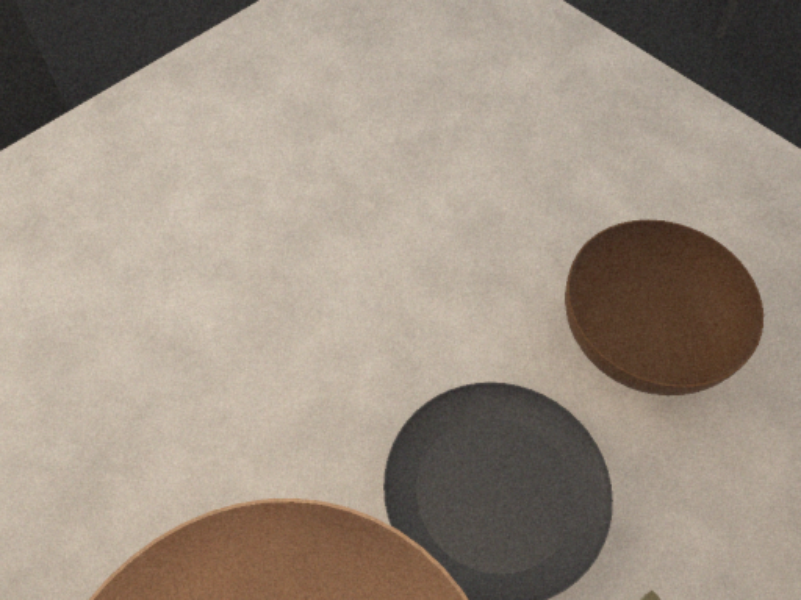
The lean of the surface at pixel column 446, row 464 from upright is 90°.
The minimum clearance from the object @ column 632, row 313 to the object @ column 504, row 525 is 0.040 metres.
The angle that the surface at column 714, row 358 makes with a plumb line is 43°.
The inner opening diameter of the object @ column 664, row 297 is 0.146 metres.
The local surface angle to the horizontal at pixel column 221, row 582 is 60°.
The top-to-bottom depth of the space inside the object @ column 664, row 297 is 0.051 metres.
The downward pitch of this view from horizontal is 59°.
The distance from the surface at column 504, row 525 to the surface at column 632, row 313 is 0.213 metres.
